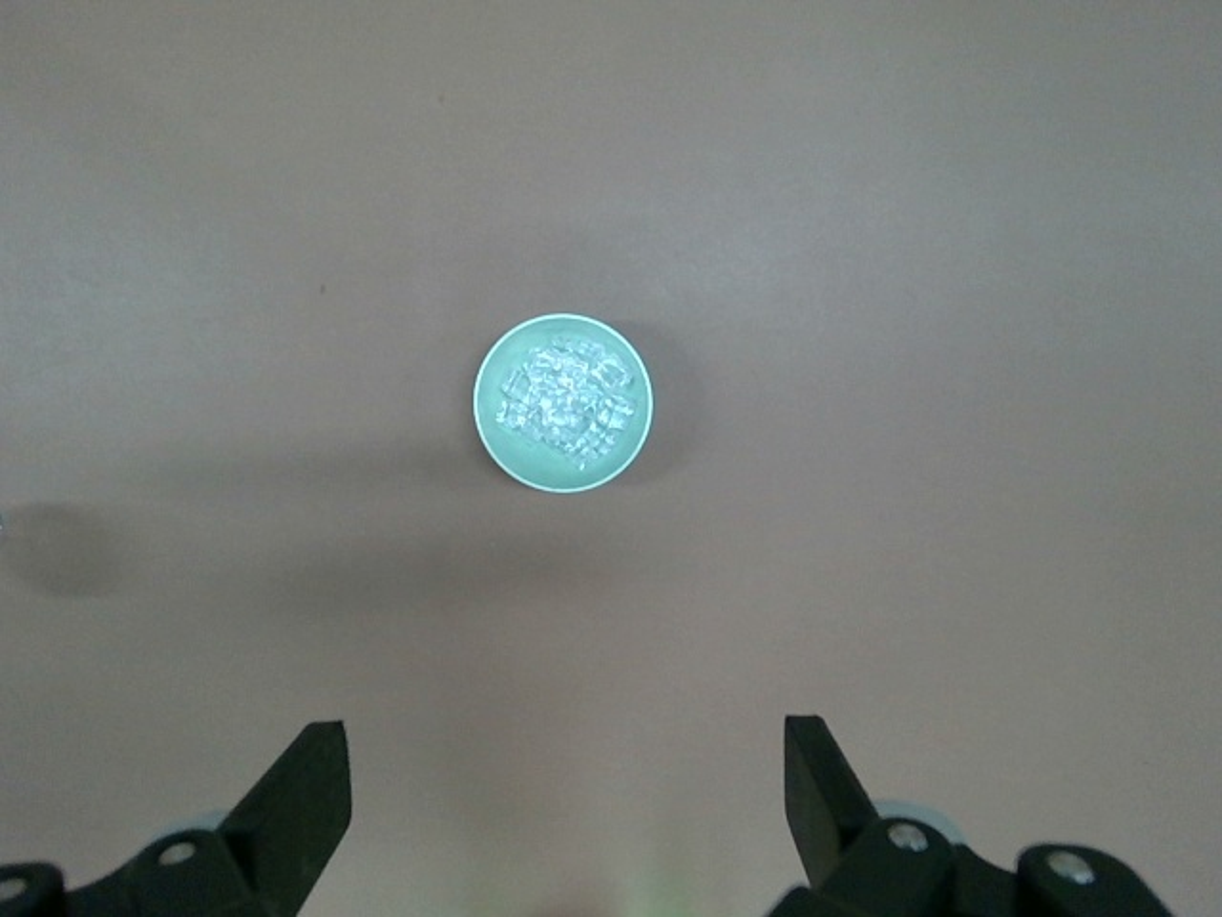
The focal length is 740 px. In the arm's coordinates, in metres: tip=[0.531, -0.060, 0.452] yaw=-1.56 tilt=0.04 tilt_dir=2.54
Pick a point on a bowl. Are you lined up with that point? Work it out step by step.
Bowl: pixel (493, 426)
Going straight down, the gripper lands at: (609, 455)
Offset right in the picture ≈ -0.090 m
Offset up in the picture ≈ 0.025 m
Picture right, in the arm's axes = (cos(yaw), sin(yaw)) = (cos(-1.56), sin(-1.56)) = (0.011, -1.000)
Picture up, in the arm's axes = (-sin(yaw), cos(yaw)) = (1.000, 0.011)
Move = offset right × picture right + offset up × picture up = -0.090 × (0.011, -1.000) + 0.025 × (1.000, 0.011) = (0.024, 0.090) m
Target = tip + move = (0.531, -0.060) + (0.024, 0.090) = (0.555, 0.030) m
Length of the move = √(0.024² + 0.090²) = 0.093 m
Lined up (within 0.02 m)? 0.093 ≥ 0.02, so no
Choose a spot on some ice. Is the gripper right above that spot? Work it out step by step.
Ice: pixel (568, 400)
Going straight down, the gripper lands at: (609, 455)
Offset right in the picture ≈ -0.032 m
Offset up in the picture ≈ 0.044 m
Picture right, in the arm's axes = (cos(yaw), sin(yaw)) = (cos(-1.56), sin(-1.56)) = (0.011, -1.000)
Picture up, in the arm's axes = (-sin(yaw), cos(yaw)) = (1.000, 0.011)
Move = offset right × picture right + offset up × picture up = -0.032 × (0.011, -1.000) + 0.044 × (1.000, 0.011) = (0.044, 0.032) m
Target = tip + move = (0.531, -0.060) + (0.044, 0.032) = (0.575, -0.028) m
Length of the move = √(0.044² + 0.032²) = 0.054 m
Lined up (within 0.02 m)? 0.054 ≥ 0.02, so no
